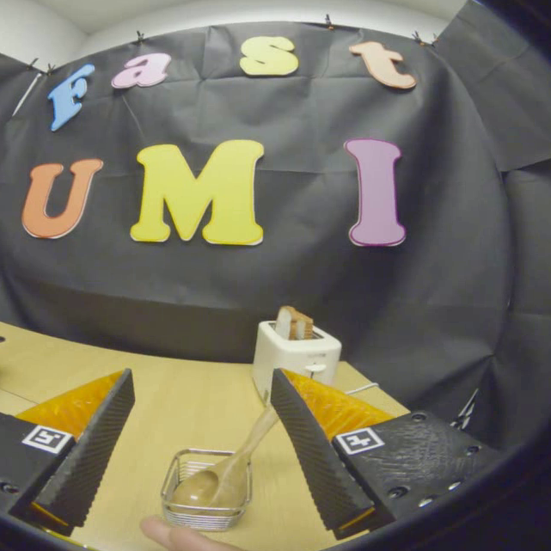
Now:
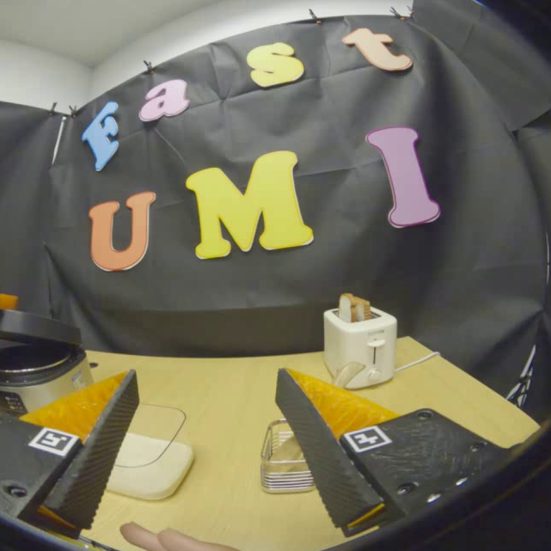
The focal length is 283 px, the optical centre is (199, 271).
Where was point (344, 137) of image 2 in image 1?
[320, 140]
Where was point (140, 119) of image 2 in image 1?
[111, 86]
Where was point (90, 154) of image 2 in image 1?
[51, 112]
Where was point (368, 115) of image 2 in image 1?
[352, 124]
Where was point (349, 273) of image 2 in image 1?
[292, 285]
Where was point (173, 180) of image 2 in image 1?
[125, 150]
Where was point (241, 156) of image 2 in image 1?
[204, 138]
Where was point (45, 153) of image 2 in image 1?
[8, 105]
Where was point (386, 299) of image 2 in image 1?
[327, 320]
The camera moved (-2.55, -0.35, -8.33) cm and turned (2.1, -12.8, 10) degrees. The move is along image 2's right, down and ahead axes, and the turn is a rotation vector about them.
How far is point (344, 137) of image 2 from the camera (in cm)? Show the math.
In image 1: (320, 140)
Lens distortion: too large to triangulate
Depth: about 63.4 cm
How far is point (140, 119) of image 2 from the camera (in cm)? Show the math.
In image 1: (111, 86)
Lens distortion: too large to triangulate
Depth: about 103.4 cm
